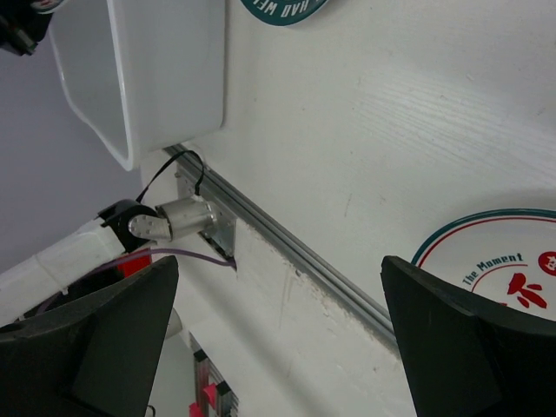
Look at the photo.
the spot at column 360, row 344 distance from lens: 39.8 cm.
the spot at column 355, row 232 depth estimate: 35.7 cm.
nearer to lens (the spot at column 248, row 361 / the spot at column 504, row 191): The spot at column 504, row 191.
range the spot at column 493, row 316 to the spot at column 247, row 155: 41.4 cm.
